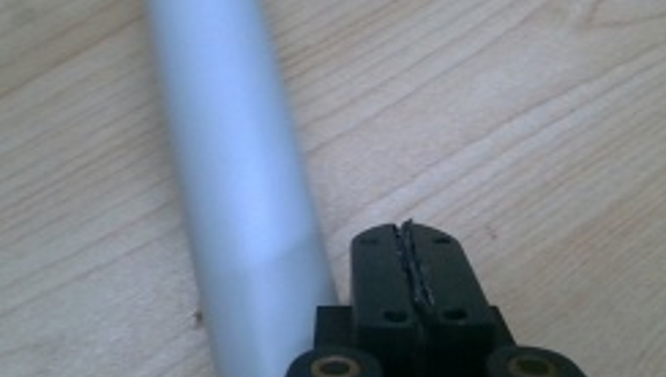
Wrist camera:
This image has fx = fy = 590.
- Compute the depth of the spot at pixel (211,372) in camera coordinates.
- About 11.5 cm
- Compute the depth of the spot at pixel (451,277) in camera coordinates.
- About 8.5 cm
- Compute the depth of the spot at pixel (83,64) in camera coordinates.
- About 13.4 cm
- Compute the depth of the spot at pixel (31,9) in camera coordinates.
- About 13.7 cm
